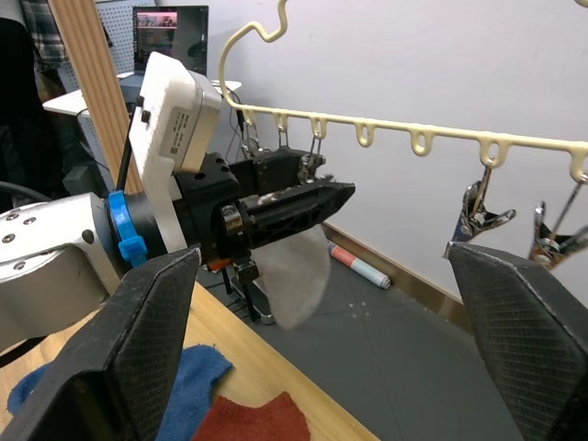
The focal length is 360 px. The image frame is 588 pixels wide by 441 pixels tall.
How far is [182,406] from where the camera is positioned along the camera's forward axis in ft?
1.032

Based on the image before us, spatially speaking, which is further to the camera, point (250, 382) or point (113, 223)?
point (250, 382)

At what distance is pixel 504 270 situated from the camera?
0.079 meters

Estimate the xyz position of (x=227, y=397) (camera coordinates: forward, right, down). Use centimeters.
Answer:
(32.6, -6.2, 16.2)

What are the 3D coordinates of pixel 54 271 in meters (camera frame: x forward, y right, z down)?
(0.155, -0.105, 0.023)

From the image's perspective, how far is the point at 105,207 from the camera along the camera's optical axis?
182mm

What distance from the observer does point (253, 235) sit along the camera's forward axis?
192 mm

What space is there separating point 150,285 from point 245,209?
117 millimetres

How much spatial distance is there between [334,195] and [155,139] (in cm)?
10.7

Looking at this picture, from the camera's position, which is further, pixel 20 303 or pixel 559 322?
pixel 20 303

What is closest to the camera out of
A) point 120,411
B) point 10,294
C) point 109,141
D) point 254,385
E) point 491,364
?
point 120,411

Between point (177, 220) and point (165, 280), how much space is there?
9.5 centimetres

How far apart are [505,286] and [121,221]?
0.158m

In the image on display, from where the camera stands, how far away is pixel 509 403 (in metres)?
0.076

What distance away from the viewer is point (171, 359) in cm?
8.0

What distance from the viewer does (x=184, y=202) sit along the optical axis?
176 mm

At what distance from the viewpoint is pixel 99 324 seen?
0.211 feet

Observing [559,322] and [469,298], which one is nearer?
[559,322]

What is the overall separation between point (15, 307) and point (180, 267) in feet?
0.384

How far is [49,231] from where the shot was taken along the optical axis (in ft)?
0.528

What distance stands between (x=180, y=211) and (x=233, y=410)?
211 mm

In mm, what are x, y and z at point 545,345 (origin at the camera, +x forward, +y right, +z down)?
(66, 47, 23)

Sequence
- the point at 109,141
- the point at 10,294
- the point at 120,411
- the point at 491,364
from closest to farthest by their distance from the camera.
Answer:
the point at 120,411 < the point at 491,364 < the point at 10,294 < the point at 109,141
